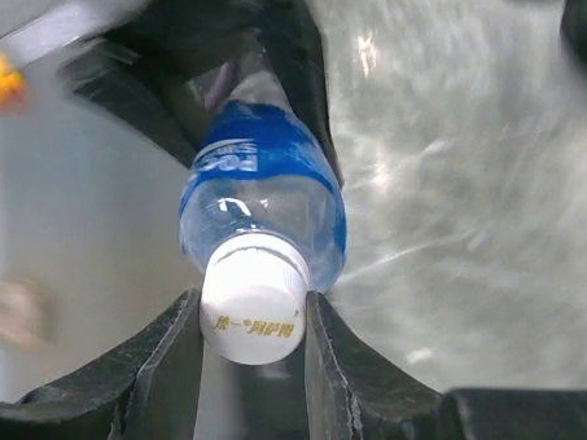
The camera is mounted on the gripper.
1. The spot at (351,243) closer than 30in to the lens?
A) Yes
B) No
A
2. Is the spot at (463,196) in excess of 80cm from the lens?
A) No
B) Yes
A
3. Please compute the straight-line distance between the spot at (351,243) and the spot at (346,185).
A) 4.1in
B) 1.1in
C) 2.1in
C
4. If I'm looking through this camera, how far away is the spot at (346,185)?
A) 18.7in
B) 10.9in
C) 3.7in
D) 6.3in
A
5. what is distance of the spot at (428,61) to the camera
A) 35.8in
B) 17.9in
B
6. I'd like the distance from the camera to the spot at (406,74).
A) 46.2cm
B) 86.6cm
A
